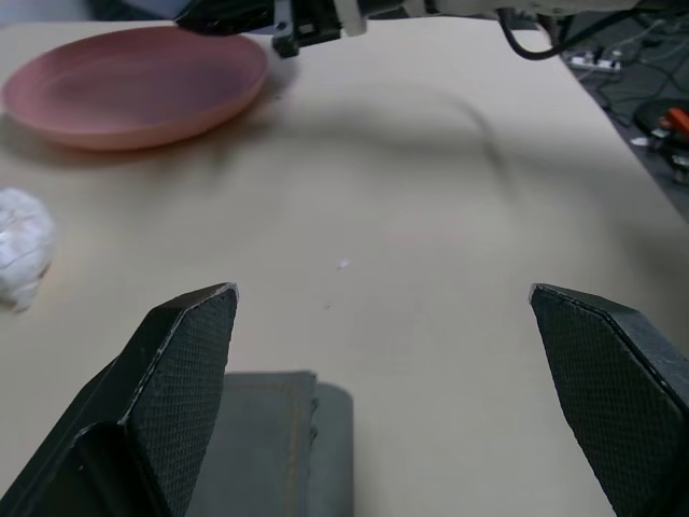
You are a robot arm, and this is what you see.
Question: What's the 3D distance the point at 404,185 to the closed grey case at 285,442? Measure in centimeters.
Answer: 17.5 centimetres

Question: Let me check the distance from the point at 227,500 to the point at 43,243. Measure in centimeters.
Answer: 16.7 centimetres

Question: Is the closed grey case at 285,442 farther from the camera than the point at 54,274, or is it the other way around?
Answer: the point at 54,274

Question: what is distance of the point at 247,460 to the camera
Measure in centimeters.
Answer: 11.9 centimetres

Question: What's the 3D distance the point at 38,227 to the point at 247,460? Measure in centimeters.
Answer: 16.8 centimetres

Question: Please tell me the depth of the point at 397,383 as seen from the camera. Measure in centimeters.
Answer: 16.7 centimetres

Question: Q: distance between the point at 397,383 and the point at 54,274? Measure in centimeters.
Answer: 18.0 centimetres

